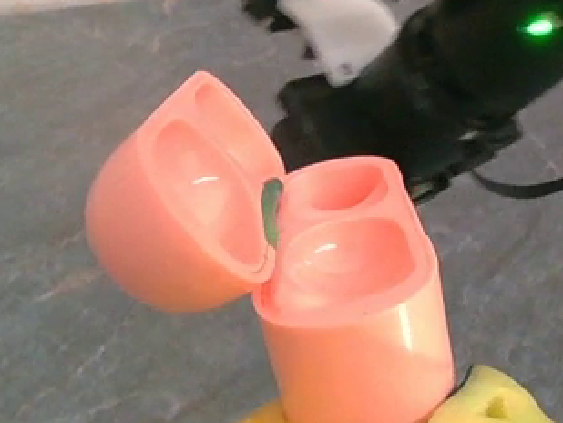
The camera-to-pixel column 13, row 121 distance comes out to 20.6 inches.
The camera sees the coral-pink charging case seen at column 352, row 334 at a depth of 2.9 inches.
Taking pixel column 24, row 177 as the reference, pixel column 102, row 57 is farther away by 4.4 inches.
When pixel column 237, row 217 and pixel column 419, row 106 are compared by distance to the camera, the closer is pixel column 237, row 217.
